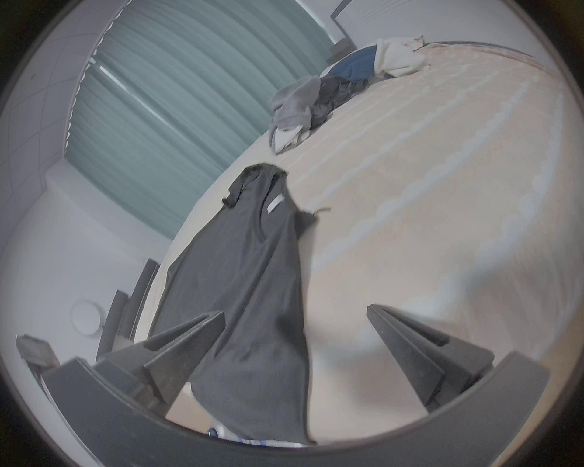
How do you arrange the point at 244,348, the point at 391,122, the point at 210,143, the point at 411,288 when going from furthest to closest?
the point at 210,143 → the point at 391,122 → the point at 244,348 → the point at 411,288

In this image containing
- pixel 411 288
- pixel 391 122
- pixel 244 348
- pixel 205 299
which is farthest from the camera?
pixel 205 299

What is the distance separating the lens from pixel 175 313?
0.939ft

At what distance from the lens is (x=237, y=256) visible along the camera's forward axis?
0.768 feet

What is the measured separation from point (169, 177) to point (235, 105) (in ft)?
3.875

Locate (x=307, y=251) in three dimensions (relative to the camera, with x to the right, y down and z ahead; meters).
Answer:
(0.015, 0.018, 0.154)

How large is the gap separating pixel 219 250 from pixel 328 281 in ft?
0.807

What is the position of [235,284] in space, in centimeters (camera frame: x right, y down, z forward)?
(-6.9, 6.3, 18.4)

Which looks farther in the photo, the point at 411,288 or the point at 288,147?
the point at 288,147

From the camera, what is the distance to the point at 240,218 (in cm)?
30.6

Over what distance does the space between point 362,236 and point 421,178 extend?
0.248ft

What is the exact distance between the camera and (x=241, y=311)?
15.5 cm

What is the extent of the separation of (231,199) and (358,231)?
35.7 centimetres

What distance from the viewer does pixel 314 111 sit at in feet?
1.075

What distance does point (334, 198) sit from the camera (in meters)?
0.170

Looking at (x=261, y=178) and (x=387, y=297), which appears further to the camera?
(x=261, y=178)

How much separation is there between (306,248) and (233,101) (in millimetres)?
1691

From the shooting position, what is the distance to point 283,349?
106mm

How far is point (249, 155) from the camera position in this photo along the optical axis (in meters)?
0.774

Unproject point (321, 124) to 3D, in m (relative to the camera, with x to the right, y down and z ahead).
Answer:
(0.076, -0.271, 0.342)

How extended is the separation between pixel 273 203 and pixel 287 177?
7.1 cm

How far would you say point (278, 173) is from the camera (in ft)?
0.973
